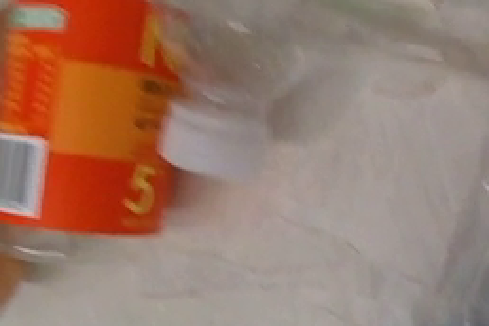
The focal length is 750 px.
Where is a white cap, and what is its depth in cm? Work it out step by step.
Location: (213, 143)
Edge pixels: (164, 128), (263, 156)
Apparent size = sqrt((263 - 164)**2 + (156 - 128)**2) = 103 px
True size ~ 3.1 cm
Distance from the camera = focal length * true size / apparent size = 750 * 3.1 / 103 = 22.6 cm
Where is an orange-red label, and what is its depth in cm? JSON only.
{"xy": [91, 80], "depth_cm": 22.5}
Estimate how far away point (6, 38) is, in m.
0.262
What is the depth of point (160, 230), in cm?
25.1
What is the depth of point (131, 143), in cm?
23.2
